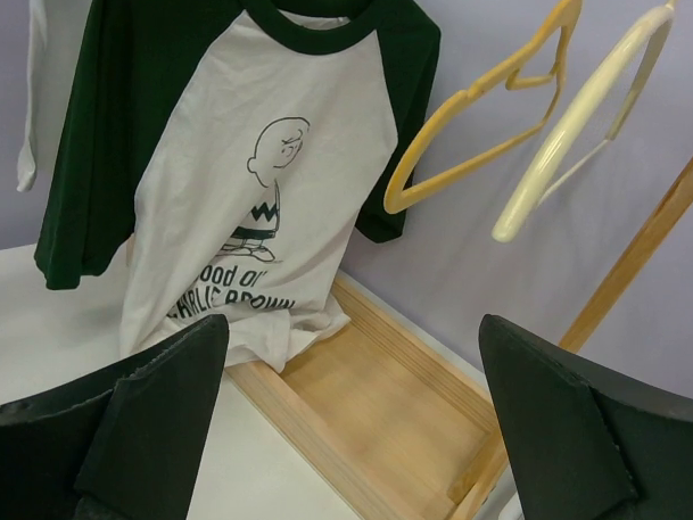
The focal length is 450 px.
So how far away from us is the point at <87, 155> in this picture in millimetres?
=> 408 millimetres
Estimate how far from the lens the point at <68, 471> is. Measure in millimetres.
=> 69 millimetres
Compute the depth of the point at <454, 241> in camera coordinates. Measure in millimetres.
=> 687 millimetres
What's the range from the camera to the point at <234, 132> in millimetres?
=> 502 millimetres
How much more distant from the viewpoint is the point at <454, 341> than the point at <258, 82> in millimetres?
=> 250 millimetres
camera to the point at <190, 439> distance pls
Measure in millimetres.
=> 116 millimetres
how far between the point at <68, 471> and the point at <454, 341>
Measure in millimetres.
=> 709 millimetres
